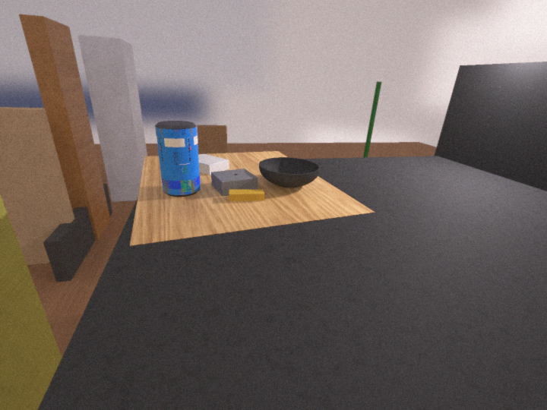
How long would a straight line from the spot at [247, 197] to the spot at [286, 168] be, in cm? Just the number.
16.8
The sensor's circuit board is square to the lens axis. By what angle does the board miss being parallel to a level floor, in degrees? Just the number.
66
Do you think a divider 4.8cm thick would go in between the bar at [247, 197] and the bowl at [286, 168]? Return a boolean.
False
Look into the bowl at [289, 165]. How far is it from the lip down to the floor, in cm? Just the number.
3.7
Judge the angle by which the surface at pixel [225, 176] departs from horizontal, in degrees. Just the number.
0
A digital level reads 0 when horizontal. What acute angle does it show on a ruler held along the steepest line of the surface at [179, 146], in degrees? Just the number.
90
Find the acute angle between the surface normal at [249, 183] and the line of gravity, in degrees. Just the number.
89
